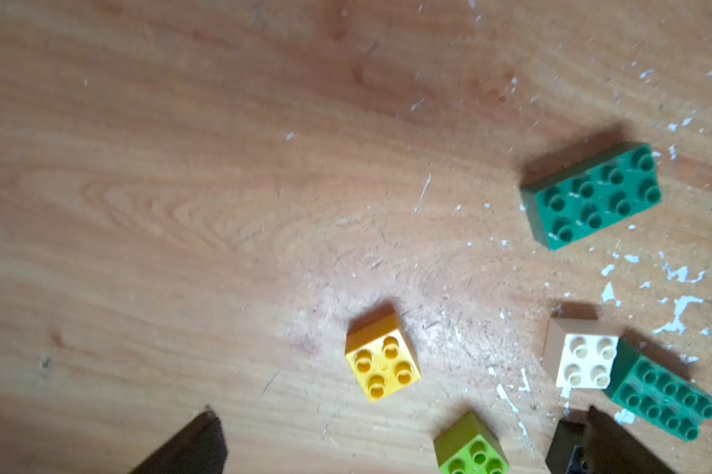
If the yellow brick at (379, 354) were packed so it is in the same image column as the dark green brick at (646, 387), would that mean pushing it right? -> yes
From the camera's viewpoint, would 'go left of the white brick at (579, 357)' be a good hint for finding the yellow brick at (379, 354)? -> yes
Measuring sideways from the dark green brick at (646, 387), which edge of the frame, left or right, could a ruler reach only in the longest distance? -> left
